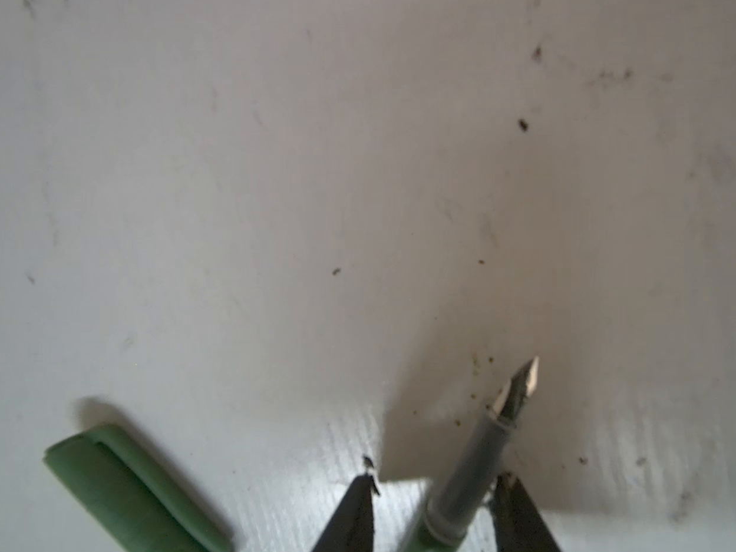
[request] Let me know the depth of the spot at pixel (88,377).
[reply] 127 millimeters.
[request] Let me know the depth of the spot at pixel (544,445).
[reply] 90 millimeters.
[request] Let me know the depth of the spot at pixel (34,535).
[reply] 147 millimeters.
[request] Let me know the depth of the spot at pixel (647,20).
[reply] 68 millimeters.
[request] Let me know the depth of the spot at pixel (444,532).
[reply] 98 millimeters.
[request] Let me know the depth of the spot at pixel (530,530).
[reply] 70 millimeters.
